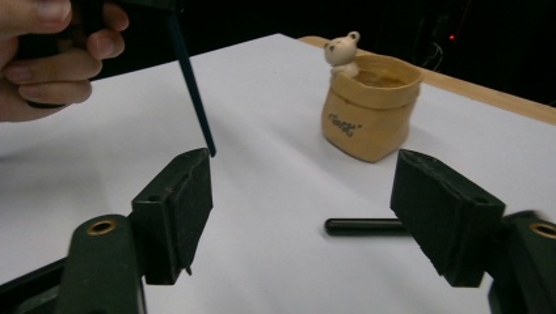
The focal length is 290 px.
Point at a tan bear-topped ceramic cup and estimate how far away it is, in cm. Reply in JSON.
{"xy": [371, 98], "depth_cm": 23.0}
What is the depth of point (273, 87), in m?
0.41
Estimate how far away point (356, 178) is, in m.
0.25
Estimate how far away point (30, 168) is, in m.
0.28
